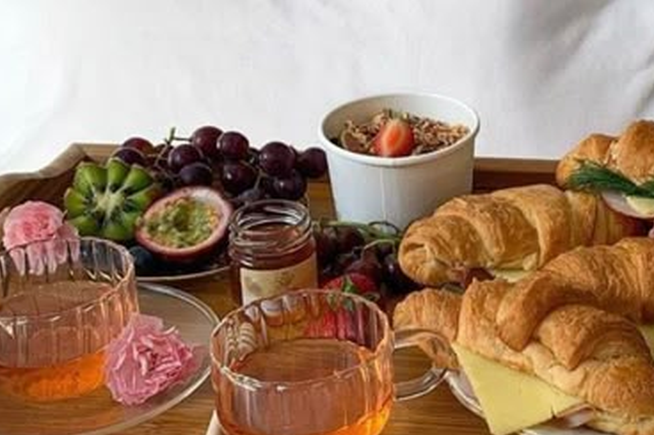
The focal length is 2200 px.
Find the depth of the glass saucer located at x=82, y=411. (in m) Answer in JSON. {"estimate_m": 1.27}
nearer the camera? the point at x=66, y=119 or the croissant located at x=564, y=355
Answer in JSON. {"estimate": "croissant located at x=564, y=355"}
Please report the distance between the lens and the point at x=388, y=144. (in m) Answer in JSON. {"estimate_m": 1.39}
Estimate the camera's range to the glass tea cup located at x=311, y=375. (in m) Answer in JSON. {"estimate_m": 1.26}
